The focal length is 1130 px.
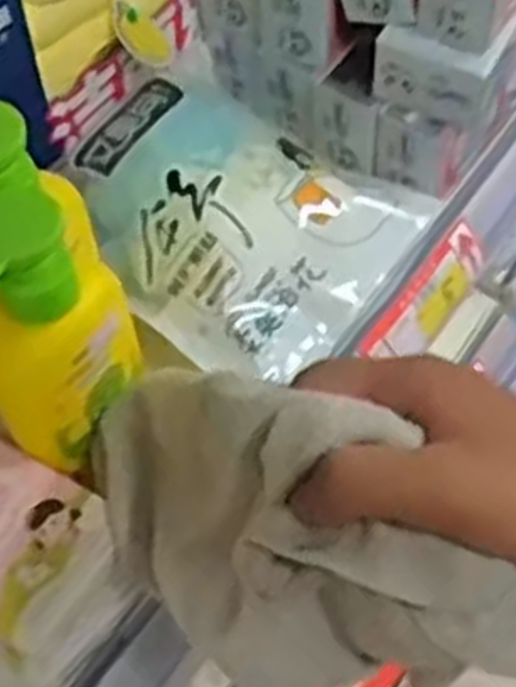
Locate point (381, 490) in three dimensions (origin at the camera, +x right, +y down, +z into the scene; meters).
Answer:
(0.040, 0.047, 0.360)

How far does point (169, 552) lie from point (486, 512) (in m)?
0.13

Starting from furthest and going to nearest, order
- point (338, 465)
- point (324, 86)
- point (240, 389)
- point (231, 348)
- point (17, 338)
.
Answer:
point (324, 86) > point (231, 348) > point (17, 338) > point (240, 389) > point (338, 465)

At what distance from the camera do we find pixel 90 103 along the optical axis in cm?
56.6

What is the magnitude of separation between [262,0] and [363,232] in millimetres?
128

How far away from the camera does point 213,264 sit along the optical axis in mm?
515

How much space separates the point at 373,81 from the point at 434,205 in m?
0.07

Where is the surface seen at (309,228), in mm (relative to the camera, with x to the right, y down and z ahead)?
(25, -54, 534)

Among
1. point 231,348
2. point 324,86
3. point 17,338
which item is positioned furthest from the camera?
point 324,86

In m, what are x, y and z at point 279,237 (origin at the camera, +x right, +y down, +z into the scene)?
(0.010, -0.049, 0.525)

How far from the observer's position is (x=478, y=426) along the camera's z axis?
14.49 inches

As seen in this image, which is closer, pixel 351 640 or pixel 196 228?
pixel 351 640

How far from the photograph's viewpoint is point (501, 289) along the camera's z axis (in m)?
0.91

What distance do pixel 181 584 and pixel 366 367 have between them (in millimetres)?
106

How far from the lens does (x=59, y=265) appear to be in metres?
0.43

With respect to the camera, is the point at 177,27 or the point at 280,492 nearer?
the point at 280,492

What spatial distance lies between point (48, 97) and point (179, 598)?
24.7 centimetres

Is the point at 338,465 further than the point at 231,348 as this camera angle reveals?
No

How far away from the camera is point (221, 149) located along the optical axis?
1.775ft

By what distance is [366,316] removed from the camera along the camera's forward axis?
54.9 centimetres

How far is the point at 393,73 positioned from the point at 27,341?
22.6 centimetres

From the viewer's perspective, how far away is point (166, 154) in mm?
530

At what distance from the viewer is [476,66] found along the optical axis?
526 millimetres
